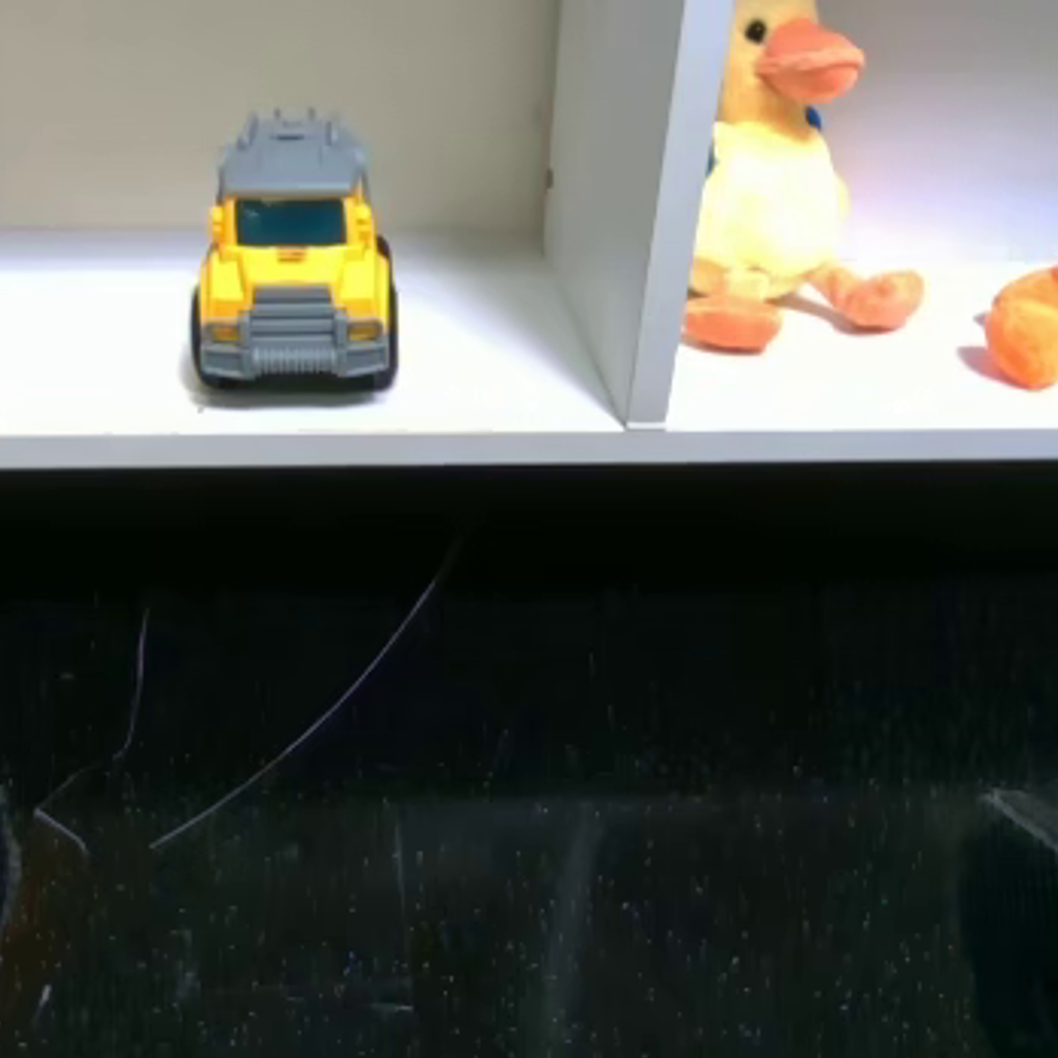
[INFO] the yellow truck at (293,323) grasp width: 2.0 in
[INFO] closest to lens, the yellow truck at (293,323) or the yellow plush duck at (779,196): the yellow truck
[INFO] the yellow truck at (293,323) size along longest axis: 3.3 in
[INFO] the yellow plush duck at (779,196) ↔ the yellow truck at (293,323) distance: 7.0 in
